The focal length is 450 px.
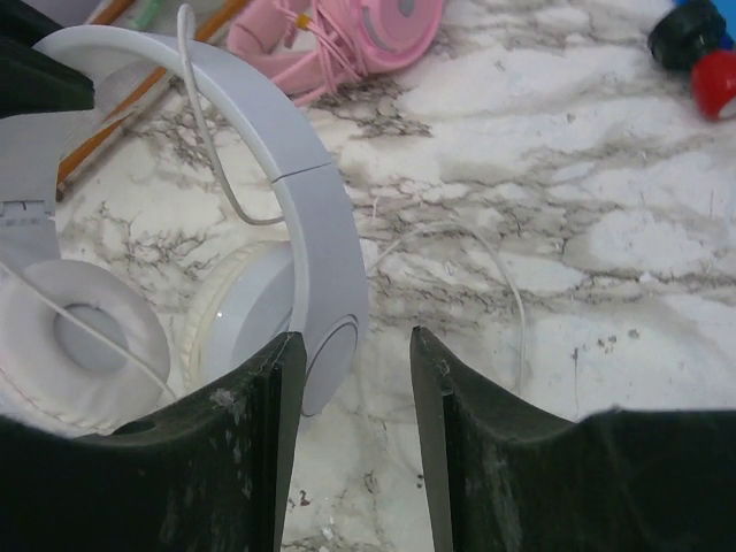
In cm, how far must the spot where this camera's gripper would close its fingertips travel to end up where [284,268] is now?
3.8

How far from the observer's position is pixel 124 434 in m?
0.067

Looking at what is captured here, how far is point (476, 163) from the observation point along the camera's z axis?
1.130 feet

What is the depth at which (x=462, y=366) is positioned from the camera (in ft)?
0.346

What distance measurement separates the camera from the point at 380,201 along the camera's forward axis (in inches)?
14.10

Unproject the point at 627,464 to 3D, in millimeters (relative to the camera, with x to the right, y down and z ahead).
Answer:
(18, 13, 31)

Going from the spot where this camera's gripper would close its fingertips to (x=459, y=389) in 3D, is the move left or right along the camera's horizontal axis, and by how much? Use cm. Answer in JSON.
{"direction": "right", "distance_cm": 2.3}

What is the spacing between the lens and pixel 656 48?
1.039ft

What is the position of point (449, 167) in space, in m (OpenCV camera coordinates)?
(0.060, -0.087, 0.351)

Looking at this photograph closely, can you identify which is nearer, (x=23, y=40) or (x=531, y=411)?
(x=531, y=411)

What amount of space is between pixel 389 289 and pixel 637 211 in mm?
174

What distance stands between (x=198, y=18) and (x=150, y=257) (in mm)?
293

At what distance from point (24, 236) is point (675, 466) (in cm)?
25.7

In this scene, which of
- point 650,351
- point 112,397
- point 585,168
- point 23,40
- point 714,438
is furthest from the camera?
point 585,168

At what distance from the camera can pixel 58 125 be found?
0.200m

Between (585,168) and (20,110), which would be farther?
(585,168)

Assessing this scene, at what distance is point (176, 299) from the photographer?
385 millimetres

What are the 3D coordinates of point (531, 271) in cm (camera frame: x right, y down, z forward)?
(10.7, -0.5, 30.2)

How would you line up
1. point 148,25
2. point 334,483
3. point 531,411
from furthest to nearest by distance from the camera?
point 148,25
point 334,483
point 531,411

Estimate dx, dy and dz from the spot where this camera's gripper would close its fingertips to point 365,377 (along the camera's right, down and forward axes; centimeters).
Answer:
(0.1, 4.8, 16.1)

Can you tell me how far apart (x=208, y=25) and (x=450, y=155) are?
0.317m

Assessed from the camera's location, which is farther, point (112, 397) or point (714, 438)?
point (112, 397)

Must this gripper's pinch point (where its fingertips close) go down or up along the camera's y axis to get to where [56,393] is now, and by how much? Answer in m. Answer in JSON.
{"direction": "down", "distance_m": 0.031}

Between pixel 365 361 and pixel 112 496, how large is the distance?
272mm

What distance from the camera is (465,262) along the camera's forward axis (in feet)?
1.045

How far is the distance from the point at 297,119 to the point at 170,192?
32.5cm

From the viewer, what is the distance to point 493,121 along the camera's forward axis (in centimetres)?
35.3
